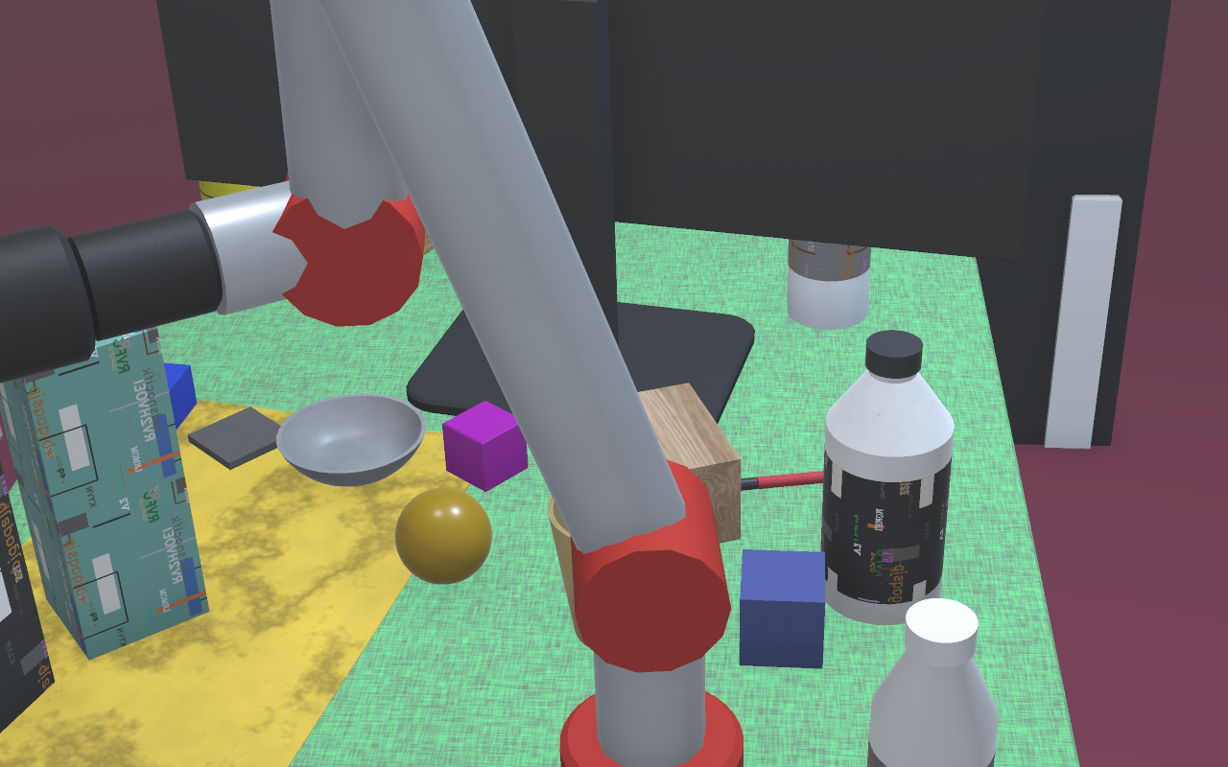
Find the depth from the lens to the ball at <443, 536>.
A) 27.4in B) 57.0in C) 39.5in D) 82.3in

C

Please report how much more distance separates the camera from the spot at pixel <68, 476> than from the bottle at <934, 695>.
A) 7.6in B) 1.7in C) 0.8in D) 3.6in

A

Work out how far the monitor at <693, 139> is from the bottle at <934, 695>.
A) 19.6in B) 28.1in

A

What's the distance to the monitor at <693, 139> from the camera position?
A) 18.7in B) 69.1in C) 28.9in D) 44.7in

D

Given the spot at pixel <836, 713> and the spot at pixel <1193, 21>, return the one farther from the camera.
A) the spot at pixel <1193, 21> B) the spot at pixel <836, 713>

A

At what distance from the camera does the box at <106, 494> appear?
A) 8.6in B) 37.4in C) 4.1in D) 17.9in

B

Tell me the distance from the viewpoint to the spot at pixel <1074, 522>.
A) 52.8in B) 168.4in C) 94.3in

C

